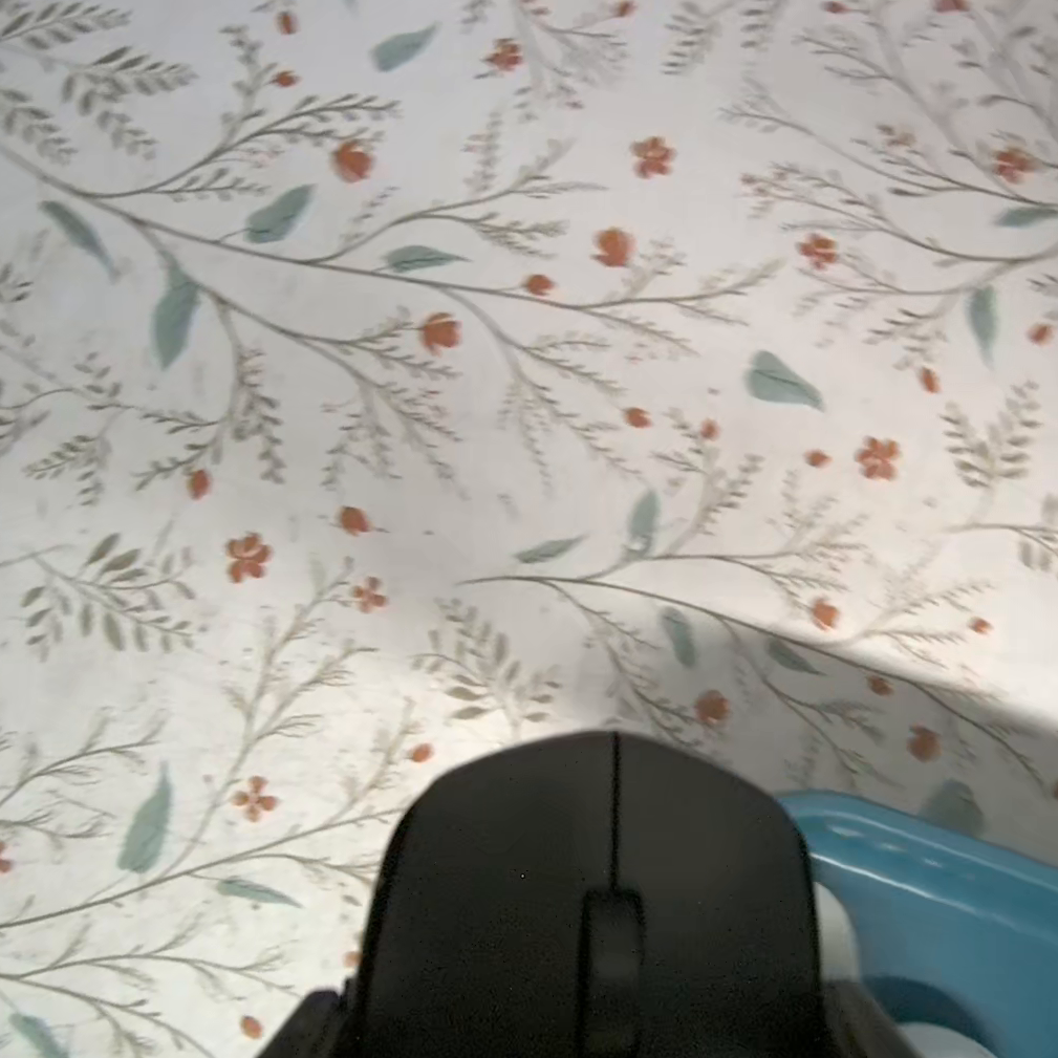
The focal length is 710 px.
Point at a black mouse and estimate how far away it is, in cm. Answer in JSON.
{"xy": [583, 999], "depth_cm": 7.7}
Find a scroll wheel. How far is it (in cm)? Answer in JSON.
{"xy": [610, 929], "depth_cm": 7.9}
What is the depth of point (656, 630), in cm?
25.6
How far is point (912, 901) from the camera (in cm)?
24.5
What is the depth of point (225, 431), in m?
0.259
